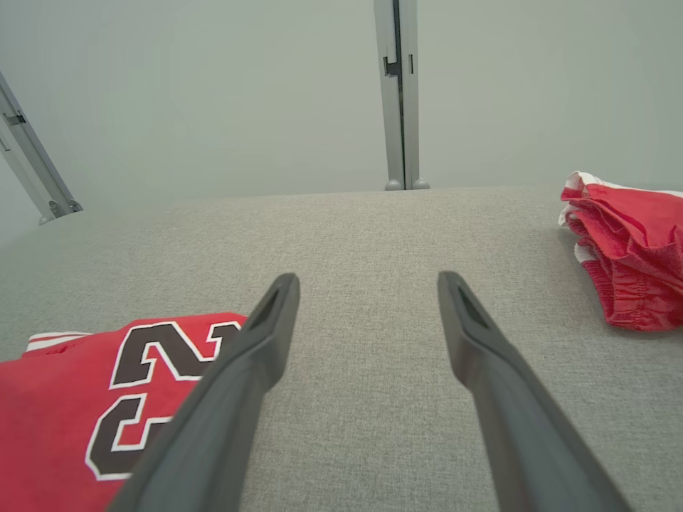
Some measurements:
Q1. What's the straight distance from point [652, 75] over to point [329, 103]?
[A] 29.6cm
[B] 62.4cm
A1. B

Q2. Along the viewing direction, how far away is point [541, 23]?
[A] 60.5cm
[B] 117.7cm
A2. A

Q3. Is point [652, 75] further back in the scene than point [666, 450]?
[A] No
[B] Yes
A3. B

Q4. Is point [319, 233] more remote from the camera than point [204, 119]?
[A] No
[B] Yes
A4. A

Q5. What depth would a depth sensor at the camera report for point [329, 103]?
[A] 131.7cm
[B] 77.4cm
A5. B

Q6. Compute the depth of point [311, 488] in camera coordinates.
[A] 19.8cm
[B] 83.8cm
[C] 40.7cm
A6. A

